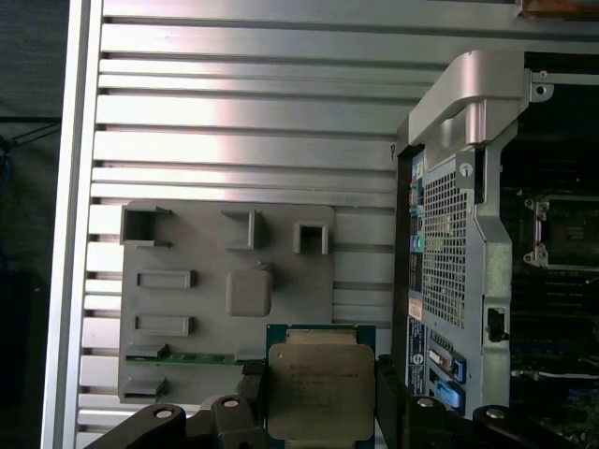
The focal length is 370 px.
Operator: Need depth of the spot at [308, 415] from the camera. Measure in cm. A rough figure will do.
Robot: 15 cm
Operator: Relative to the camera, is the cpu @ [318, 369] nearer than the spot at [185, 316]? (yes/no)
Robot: yes
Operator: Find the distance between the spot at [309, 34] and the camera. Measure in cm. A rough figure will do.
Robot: 40 cm
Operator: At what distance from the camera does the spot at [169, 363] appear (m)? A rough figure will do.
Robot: 0.36 m
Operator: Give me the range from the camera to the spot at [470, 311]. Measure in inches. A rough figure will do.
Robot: 9 in
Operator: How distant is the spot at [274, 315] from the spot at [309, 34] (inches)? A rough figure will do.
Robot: 12 in
